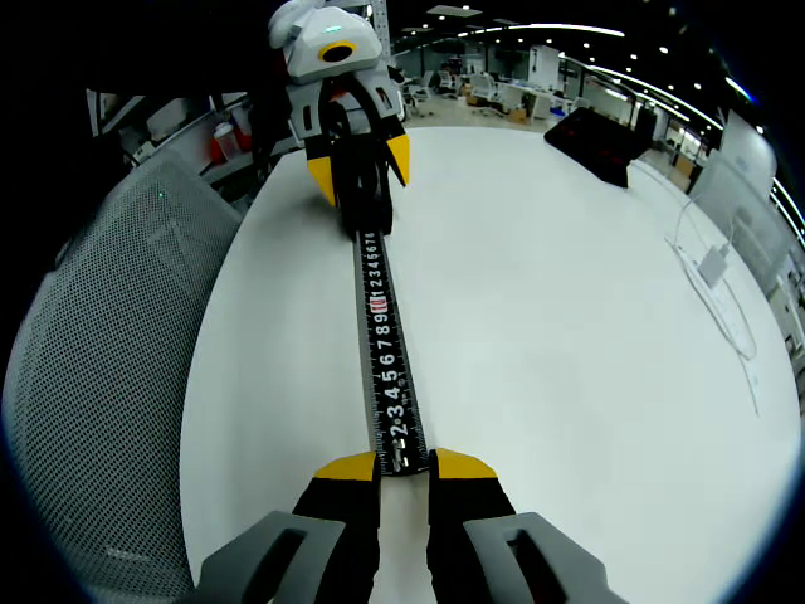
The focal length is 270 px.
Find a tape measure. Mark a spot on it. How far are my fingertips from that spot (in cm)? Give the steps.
Where the fingertips would meet: pixel (413, 440), depth ≈ 12.5 cm
Tape measure: pixel (400, 447), depth ≈ 11.7 cm
Ahead = object depth - fingertip depth = 11.7 - 12.5 = -0.8 cm
Right of the fingertips ≈ -0.7 cm
Down from the fingertips ≈ -0.1 cm
Total distance = √(ahead² + right² + down²) = √((-0.8)² + (-0.7)² + (-0.1)²) = 1.1 cm
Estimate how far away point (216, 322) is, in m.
0.183
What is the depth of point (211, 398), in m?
0.141
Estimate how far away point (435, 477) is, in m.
0.084
